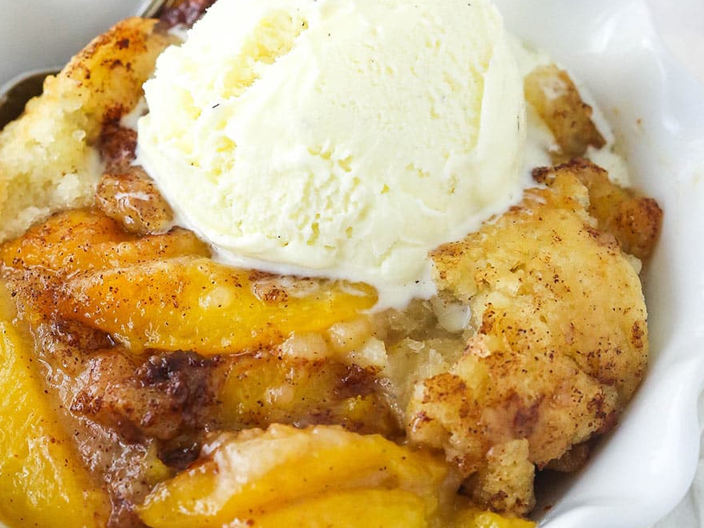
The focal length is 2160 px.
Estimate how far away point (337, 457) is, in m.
0.294
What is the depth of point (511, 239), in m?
0.317
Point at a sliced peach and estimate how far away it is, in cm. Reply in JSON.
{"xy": [166, 290], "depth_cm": 31.1}
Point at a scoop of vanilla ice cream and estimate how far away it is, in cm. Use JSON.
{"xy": [340, 116], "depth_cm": 31.8}
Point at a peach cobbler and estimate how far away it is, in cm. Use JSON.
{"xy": [287, 291], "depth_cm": 31.5}
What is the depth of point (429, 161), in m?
0.320
